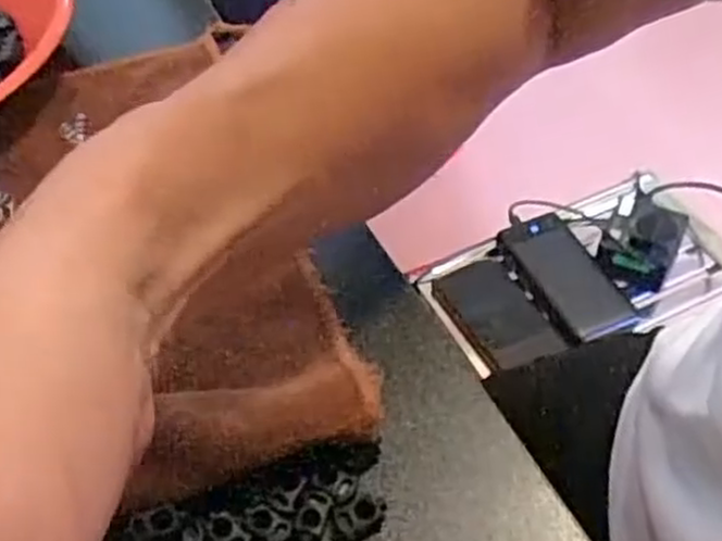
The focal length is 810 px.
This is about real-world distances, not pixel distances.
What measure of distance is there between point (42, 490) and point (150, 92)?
0.979 feet

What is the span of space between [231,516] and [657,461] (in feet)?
0.682

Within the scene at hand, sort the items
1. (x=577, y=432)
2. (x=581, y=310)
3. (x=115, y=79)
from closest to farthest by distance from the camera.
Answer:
(x=115, y=79)
(x=577, y=432)
(x=581, y=310)

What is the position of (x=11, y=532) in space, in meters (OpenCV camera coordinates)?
(-0.049, 0.037, 0.111)

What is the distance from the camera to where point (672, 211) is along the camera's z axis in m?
0.862

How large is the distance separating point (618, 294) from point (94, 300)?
72.1 centimetres

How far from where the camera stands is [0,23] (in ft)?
1.320

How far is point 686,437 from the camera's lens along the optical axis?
34.6 centimetres

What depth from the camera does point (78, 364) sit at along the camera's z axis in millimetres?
134

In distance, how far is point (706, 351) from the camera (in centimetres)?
36.6

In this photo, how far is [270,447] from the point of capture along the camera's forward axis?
23.7 centimetres

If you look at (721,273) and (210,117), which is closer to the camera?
(210,117)

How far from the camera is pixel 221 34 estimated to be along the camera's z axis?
1.317 feet

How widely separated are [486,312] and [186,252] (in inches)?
26.05

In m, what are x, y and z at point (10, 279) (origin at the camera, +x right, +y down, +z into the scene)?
(-0.061, 0.002, 0.139)

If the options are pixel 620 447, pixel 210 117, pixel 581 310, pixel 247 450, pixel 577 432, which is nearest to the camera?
pixel 210 117

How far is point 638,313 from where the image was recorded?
2.617ft

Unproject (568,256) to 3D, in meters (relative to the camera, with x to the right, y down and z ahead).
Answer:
(0.209, -0.014, 0.837)

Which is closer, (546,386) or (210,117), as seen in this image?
(210,117)

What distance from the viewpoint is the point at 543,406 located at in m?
0.547

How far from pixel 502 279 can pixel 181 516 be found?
64.2 cm

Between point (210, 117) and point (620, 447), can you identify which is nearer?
point (210, 117)

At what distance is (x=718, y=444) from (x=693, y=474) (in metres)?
0.020
